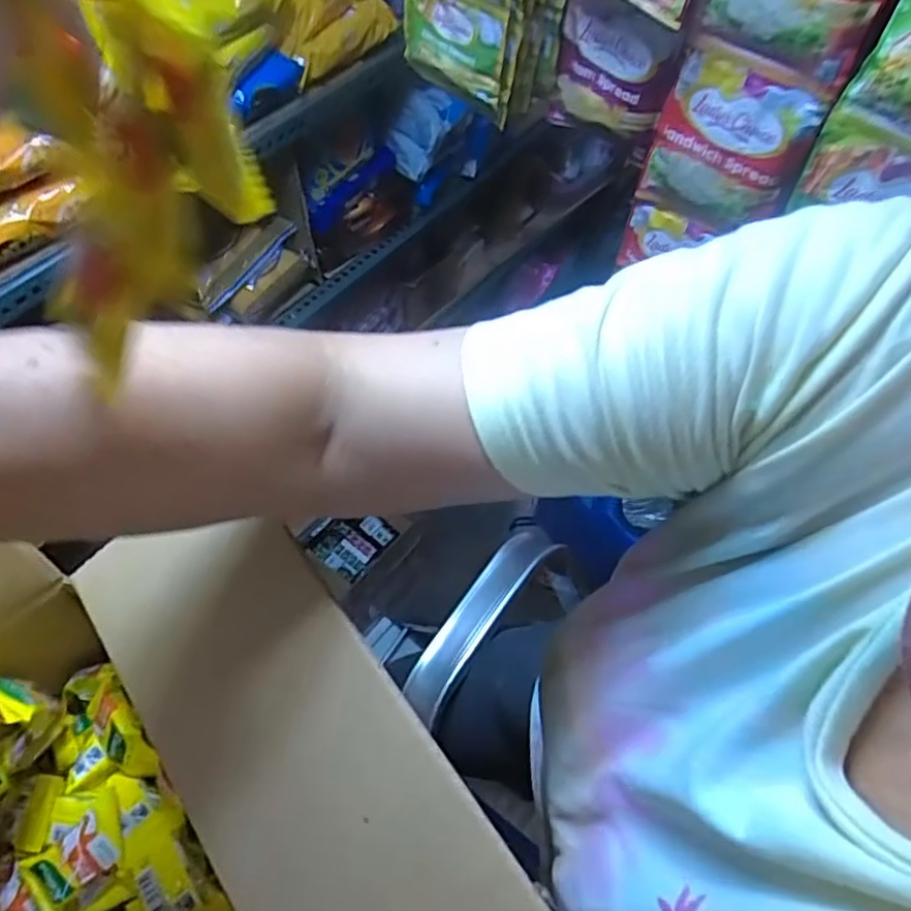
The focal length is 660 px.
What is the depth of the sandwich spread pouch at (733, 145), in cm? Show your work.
Edge pixels: (767, 58), (696, 219)
True size ≈ 12.6 cm
Size in pixels = √((767 - 696)² + (219 - 58)²) = 176 px
Distance from the camera = focal length × true size / size in pixels = 660 × 12.6 / 176 = 47.2 cm
